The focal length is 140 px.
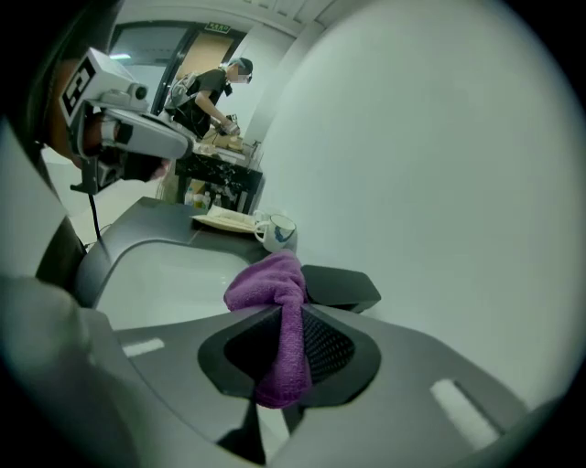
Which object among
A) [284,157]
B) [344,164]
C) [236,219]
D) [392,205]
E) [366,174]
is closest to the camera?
[392,205]

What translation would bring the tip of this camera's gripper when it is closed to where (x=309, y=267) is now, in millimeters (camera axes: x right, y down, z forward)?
(21, -19, 25)

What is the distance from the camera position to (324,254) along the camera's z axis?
27.8cm

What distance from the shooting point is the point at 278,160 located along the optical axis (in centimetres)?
64.1

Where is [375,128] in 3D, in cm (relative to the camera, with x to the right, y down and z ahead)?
(15.7, -20.2, 20.6)

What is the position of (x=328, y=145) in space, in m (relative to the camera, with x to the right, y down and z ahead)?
(0.090, -0.231, 0.326)

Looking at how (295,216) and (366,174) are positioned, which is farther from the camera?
(295,216)

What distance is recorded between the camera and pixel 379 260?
17.8cm

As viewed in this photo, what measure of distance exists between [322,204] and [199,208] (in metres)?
0.381

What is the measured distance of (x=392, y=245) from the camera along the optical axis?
0.166 metres

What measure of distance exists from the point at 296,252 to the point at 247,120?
6.093 feet

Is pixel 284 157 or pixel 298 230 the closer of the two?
pixel 298 230

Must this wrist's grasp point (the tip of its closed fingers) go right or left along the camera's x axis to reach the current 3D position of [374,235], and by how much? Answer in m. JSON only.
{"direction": "right", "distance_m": 0.128}

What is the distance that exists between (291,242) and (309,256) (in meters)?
0.095

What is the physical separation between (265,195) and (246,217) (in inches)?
12.22

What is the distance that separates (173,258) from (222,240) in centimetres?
12.9

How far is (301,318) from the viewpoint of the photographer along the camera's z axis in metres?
0.096

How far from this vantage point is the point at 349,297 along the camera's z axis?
112 millimetres

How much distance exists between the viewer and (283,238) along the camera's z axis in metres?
0.366

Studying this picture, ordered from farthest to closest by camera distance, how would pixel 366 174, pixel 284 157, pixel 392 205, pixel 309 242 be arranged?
pixel 284 157, pixel 309 242, pixel 366 174, pixel 392 205

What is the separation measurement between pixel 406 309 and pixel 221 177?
89.9 centimetres

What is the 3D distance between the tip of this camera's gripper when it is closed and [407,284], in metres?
0.152

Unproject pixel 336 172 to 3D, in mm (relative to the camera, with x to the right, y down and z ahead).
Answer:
(94, -135, 286)

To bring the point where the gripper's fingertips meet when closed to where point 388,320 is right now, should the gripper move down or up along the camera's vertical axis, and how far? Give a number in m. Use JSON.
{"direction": "down", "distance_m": 0.064}

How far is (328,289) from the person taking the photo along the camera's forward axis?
0.111 meters

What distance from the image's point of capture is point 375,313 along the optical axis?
163mm
